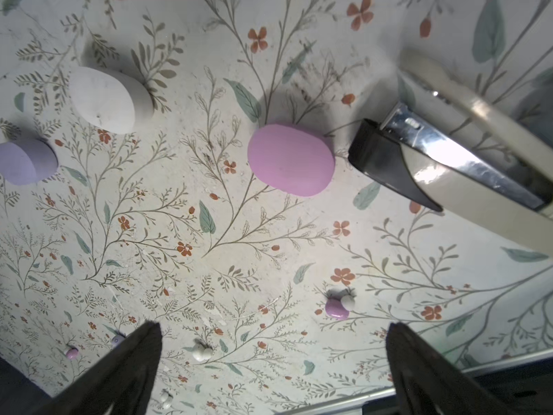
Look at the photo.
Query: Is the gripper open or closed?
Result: The gripper is open, with its two fingers held apart.
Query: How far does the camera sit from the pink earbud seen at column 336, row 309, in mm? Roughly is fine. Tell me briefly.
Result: Around 210 millimeters.
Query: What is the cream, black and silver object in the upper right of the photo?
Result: It is a stapler.
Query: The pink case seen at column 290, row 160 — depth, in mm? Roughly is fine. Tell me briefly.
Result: About 152 millimeters from the camera.
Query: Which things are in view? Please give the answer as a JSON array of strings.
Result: ["stapler", "pink rounded case", "white rounded case", "lavender rounded case", "small earbuds", "floral-patterned surface", "gripper fingers"]
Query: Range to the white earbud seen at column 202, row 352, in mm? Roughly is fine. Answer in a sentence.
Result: The white earbud seen at column 202, row 352 sits about 309 millimeters away.
